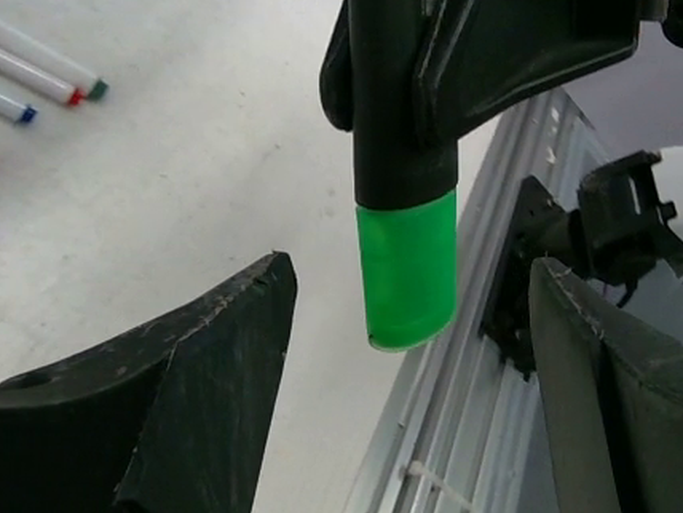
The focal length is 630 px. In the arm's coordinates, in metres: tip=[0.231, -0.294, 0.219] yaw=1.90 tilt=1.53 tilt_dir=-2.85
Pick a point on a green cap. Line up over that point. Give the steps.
Green cap: at (407, 274)
Spot straight below the gripper: (81, 437)
Error right in the picture: about -0.014 m (as if seen from straight overhead; perspective puts the point's pixel right of the landing spot)
Error up in the picture: about -0.013 m (as if seen from straight overhead; perspective puts the point's pixel above the landing spot)
Picture right, in the arm's axes = (cos(yaw), sin(yaw)) = (cos(1.90), sin(1.90)) = (-0.323, 0.946)
Picture up, in the arm's axes = (-sin(yaw), cos(yaw)) = (-0.946, -0.323)
Move = error right * picture right + error up * picture up = -0.014 * (-0.323, 0.946) + (-0.013) * (-0.946, -0.323) = (0.017, -0.009) m
Target = tip + move = (0.231, -0.294) + (0.017, -0.009) = (0.248, -0.303) m
Distance to move = sqrt(0.017^2 + (-0.009)^2) = 0.019 m
Lined up before moving (within 0.02 m)? 0.019 < 0.02, so yes
